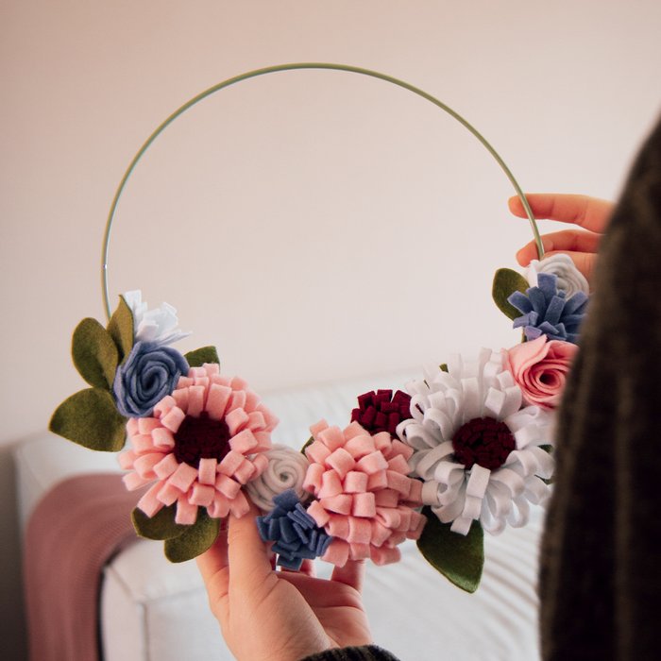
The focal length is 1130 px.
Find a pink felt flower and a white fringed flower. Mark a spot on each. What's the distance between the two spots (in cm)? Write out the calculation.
Pink felt flower: at (198, 447), depth: about 64.5 cm
White fringed flower: at (477, 444), depth: about 64.8 cm
Offset across the image: about 15.9 cm
Depth offset = 64.8 - 64.5 = 0.3 cm
Distance = sqrt(offset across the image^2 + depth offset^2) = sqrt(15.9^2 + 0.3^2) = 15.9 cm
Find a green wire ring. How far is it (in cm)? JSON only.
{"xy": [275, 70], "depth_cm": 68.5}
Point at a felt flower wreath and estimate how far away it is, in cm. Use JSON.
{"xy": [337, 471], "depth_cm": 62.9}
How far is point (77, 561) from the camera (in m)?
0.94
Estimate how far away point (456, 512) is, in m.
0.64
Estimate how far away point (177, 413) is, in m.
0.64
